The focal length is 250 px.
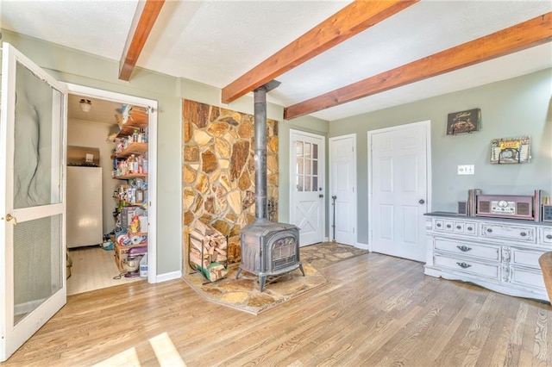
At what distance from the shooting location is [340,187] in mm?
4953

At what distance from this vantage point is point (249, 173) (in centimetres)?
388

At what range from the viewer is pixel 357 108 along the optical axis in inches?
170

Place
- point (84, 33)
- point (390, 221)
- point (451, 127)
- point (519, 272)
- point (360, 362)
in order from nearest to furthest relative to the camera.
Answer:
point (360, 362), point (84, 33), point (519, 272), point (451, 127), point (390, 221)

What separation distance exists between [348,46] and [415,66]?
86 centimetres

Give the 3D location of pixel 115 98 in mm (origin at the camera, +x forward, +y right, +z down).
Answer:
(2748, -1803, -952)

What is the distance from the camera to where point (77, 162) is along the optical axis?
15.4 ft

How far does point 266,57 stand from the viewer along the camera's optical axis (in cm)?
262

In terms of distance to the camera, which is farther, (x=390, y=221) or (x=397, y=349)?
(x=390, y=221)

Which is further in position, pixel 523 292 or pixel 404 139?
pixel 404 139

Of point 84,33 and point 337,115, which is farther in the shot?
point 337,115

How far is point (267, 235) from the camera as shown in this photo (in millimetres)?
2762

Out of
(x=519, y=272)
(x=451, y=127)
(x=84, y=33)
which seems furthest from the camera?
(x=451, y=127)

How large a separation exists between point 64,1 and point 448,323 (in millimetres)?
4016

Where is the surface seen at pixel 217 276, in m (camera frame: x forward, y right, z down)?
(2.95, -0.70, 1.13)

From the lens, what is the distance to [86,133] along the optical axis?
4.80m

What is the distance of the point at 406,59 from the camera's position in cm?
265

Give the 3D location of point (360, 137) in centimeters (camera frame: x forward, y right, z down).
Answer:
(459, 159, -86)

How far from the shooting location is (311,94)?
12.1 feet

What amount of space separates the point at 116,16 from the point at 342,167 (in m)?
4.07

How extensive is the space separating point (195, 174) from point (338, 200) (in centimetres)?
294

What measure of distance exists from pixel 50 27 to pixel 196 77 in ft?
4.53

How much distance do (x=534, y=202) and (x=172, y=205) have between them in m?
4.20
